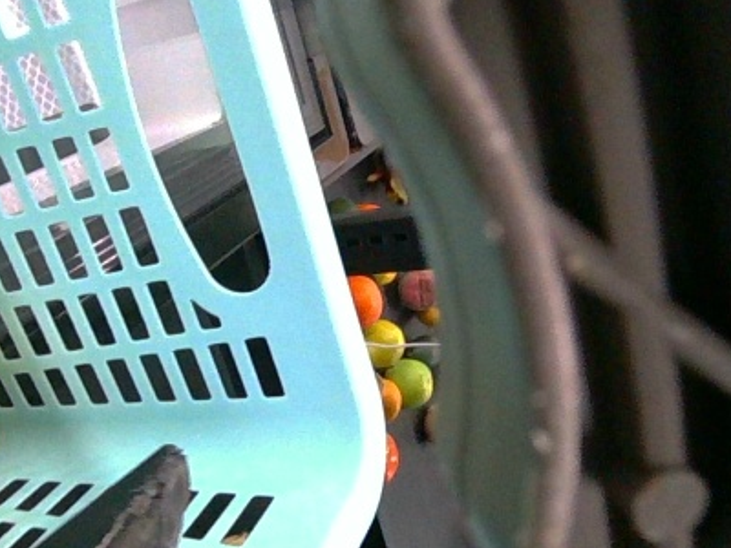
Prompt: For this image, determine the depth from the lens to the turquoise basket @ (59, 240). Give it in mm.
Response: about 265mm

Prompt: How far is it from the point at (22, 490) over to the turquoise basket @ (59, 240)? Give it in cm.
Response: about 9.6cm

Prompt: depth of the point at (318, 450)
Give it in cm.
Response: about 26.3cm

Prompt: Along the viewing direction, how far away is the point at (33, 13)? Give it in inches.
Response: about 9.1in

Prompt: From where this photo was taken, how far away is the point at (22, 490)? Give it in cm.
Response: about 27.3cm

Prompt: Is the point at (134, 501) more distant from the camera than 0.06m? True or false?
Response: true

